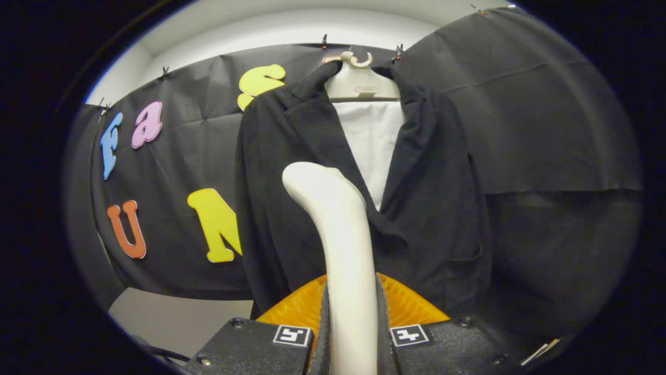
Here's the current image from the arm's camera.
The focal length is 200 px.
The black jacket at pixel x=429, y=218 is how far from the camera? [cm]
It's 25 cm away.
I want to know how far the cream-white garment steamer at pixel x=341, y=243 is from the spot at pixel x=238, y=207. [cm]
I get 19 cm.
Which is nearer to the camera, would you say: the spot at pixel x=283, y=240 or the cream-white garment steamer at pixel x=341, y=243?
The cream-white garment steamer at pixel x=341, y=243 is the nearer one.
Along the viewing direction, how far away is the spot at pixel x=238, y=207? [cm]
I'd estimate 25 cm.
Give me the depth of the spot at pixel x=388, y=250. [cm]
24 cm or so.
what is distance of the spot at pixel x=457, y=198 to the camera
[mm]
Close to 259 mm.
